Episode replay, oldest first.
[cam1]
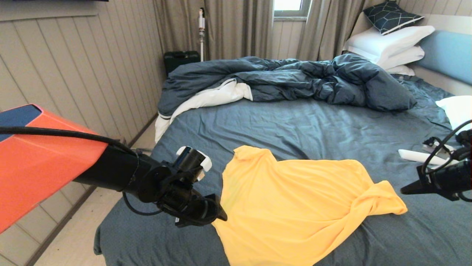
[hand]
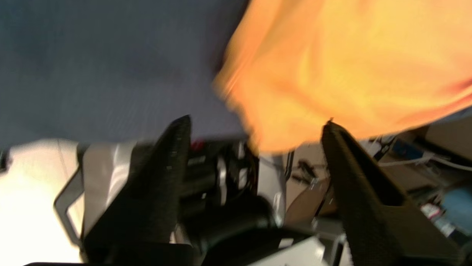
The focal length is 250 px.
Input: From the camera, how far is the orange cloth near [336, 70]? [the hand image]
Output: 17.9 centimeters.
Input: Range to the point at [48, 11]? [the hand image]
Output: 9.1 centimeters.
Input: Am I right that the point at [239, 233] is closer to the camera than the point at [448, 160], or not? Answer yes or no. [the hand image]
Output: Yes.
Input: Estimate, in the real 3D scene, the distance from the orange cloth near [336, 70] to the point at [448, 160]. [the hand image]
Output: 127.7 centimeters.
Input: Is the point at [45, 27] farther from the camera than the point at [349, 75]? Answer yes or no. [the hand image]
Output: No.
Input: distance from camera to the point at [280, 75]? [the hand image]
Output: 16.3 centimeters.
